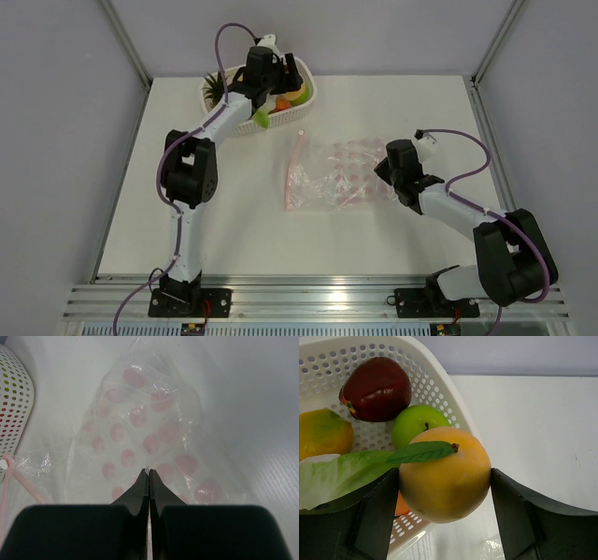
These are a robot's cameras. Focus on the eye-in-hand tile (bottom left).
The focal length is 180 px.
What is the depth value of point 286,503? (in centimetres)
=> The camera is separated from point 286,503 by 16.4 centimetres.
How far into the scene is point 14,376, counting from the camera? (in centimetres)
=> In camera coordinates, point 14,376 has a depth of 31.5 centimetres.
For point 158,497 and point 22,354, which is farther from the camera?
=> Between point 22,354 and point 158,497, the one that lies farther from the camera is point 22,354.
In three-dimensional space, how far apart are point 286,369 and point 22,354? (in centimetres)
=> Going straight from point 286,369 to point 22,354 covers 45.6 centimetres.
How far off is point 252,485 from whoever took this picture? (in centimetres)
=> The distance from the camera to point 252,485 is 17.7 centimetres.
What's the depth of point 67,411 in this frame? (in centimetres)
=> In camera coordinates, point 67,411 has a depth of 30.9 centimetres.
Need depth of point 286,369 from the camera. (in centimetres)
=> Seen from the camera, point 286,369 lies at a depth of 16.0 centimetres.
